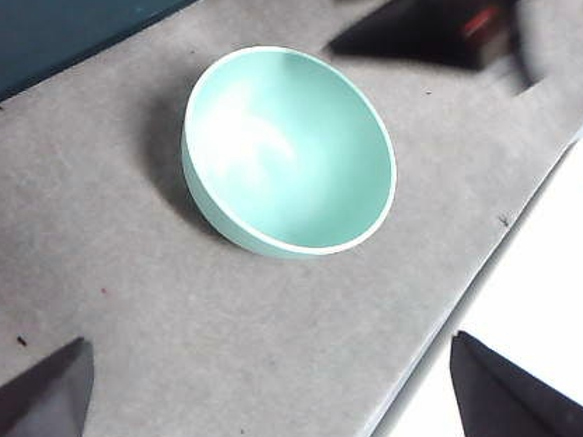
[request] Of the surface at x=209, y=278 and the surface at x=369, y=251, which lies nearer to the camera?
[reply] the surface at x=209, y=278
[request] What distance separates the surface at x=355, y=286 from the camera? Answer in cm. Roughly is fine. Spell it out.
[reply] thirty-eight centimetres
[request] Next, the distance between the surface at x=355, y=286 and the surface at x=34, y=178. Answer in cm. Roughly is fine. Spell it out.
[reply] nineteen centimetres
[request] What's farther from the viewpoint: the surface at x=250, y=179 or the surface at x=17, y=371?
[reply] the surface at x=250, y=179
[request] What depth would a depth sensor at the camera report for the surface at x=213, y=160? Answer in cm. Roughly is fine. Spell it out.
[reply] thirty-seven centimetres
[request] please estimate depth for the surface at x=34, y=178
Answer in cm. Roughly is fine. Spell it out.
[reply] thirty-two centimetres
